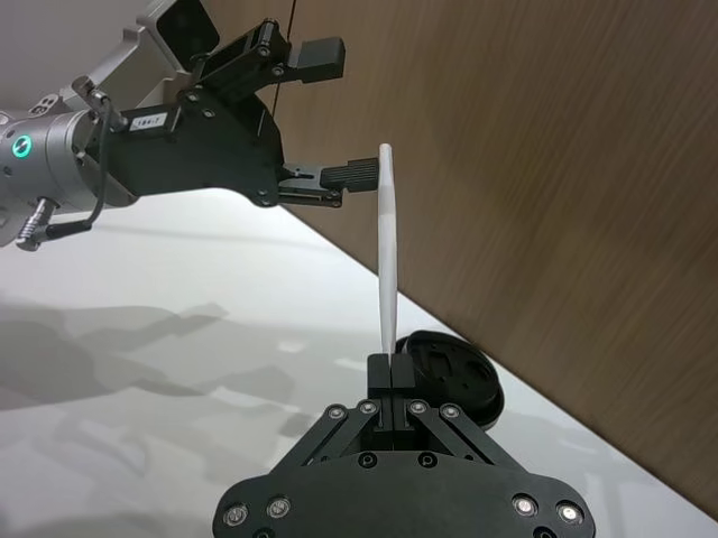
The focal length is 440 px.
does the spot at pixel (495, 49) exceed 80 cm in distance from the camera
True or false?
False
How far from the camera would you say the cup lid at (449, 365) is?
31.5 cm
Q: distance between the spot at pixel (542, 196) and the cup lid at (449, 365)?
23.3 cm
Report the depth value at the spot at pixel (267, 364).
41.5 cm
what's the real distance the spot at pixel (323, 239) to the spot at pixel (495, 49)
34.5 cm
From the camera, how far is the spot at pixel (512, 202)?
47.3 cm
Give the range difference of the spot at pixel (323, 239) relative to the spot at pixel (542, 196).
22.0 cm
